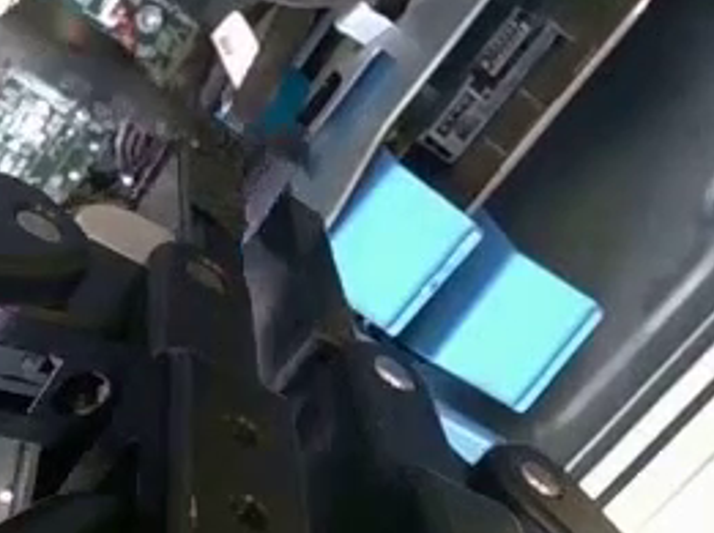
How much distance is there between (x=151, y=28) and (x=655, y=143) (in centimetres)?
14.0

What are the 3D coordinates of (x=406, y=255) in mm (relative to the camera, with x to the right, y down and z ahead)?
(8, -2, 200)

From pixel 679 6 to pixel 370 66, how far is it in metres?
0.098

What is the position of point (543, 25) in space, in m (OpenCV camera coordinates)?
(0.031, -0.040, 0.189)

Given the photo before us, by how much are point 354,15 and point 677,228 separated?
8.2 centimetres

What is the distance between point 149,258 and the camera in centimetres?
11.8

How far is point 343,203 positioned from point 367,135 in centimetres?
1.6

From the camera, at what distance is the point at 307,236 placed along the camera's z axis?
0.148m

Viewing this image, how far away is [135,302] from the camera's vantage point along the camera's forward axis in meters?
0.113

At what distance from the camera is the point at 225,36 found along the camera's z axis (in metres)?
0.266

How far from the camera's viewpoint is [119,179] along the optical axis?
1.058ft

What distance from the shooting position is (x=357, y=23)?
239 millimetres

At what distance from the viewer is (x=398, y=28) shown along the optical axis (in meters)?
0.231

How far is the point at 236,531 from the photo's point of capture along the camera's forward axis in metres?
0.079

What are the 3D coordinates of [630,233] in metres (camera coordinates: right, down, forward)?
(0.059, -0.007, 0.249)

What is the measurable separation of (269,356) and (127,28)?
7.72 inches

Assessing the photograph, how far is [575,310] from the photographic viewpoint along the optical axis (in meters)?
0.209
